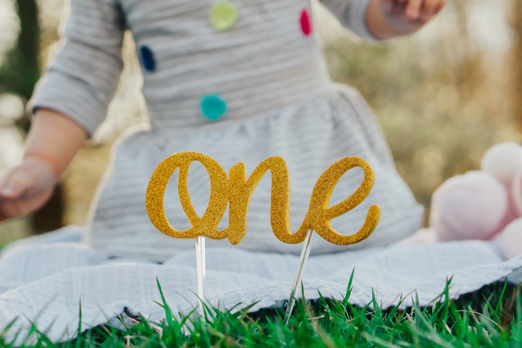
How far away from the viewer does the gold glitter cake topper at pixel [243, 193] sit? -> 46.9 centimetres
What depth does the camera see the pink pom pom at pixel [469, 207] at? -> 63.8 centimetres
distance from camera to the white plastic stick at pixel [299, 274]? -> 45.5 centimetres
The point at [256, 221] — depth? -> 60.2 centimetres
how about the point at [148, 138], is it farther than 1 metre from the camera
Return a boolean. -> false
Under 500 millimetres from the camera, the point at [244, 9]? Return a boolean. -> false
